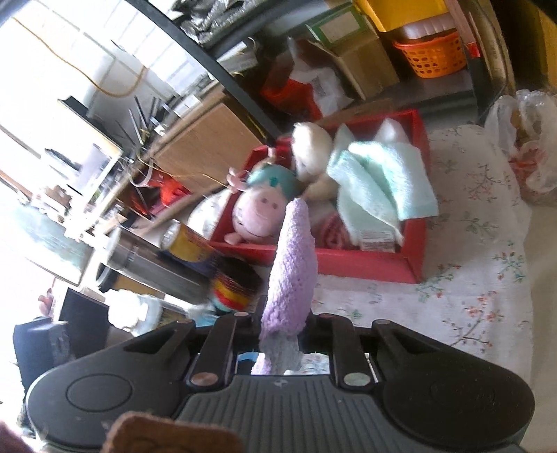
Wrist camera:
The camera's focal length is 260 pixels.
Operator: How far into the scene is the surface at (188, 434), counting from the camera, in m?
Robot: It's roughly 0.035 meters from the lens.
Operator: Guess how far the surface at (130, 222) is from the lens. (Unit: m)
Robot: Depth: 1.236 meters.
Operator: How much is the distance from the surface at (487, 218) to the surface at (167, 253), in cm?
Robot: My estimate is 41.7 centimeters.
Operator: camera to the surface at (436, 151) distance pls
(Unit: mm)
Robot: I'd say 280 millimeters.
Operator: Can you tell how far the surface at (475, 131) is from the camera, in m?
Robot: Looks like 0.249 meters.
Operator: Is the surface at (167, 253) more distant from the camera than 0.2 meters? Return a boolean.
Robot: True
